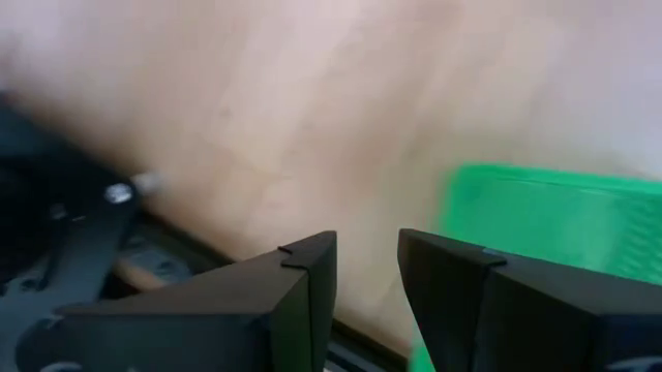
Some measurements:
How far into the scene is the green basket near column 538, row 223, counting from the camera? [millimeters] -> Roughly 198 mm.
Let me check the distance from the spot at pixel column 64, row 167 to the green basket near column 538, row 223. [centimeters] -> Roughly 28.1 cm.
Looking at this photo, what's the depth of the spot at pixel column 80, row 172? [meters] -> Roughly 0.194 m.
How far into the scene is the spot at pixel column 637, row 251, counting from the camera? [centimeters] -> Roughly 19.4 cm.
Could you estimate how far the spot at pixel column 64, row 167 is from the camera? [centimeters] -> Roughly 19.3 cm.
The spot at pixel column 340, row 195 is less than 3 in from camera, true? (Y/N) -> N.
